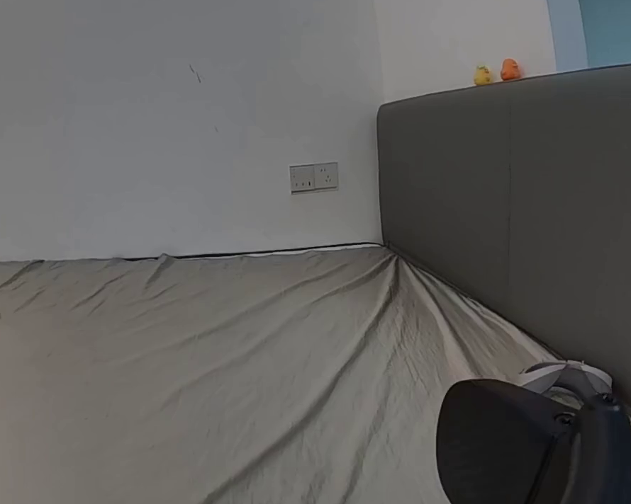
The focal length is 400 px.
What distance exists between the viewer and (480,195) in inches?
33.82

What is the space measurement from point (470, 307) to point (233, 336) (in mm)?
546

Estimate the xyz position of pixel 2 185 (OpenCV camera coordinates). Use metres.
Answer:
(-1.114, -0.216, 1.124)

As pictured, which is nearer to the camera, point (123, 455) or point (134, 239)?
point (123, 455)

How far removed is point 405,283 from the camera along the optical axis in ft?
3.623

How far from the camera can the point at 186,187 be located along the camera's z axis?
51.61 inches

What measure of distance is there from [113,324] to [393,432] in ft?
2.171

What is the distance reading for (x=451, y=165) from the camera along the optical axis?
0.953m

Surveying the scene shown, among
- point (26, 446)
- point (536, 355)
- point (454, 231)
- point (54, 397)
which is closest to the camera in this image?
point (26, 446)

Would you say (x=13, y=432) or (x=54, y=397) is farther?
(x=54, y=397)

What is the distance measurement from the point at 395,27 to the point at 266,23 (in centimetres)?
44.2

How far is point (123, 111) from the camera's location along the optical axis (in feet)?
3.871

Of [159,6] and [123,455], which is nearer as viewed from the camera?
[123,455]

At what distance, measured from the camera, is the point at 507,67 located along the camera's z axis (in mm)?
731

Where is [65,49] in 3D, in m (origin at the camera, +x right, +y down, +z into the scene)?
(-0.829, -0.688, 1.058)

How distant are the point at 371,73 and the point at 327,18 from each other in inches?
9.91

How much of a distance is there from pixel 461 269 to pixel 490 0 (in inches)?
24.55

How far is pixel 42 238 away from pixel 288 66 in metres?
1.089

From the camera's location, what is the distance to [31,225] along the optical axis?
1197mm

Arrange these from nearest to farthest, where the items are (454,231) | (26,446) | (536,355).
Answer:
(26,446) → (536,355) → (454,231)

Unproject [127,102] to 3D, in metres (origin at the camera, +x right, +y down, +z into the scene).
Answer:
(-0.617, -0.502, 1.176)

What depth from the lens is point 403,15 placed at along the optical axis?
1128mm

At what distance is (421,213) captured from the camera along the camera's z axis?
1.157 m
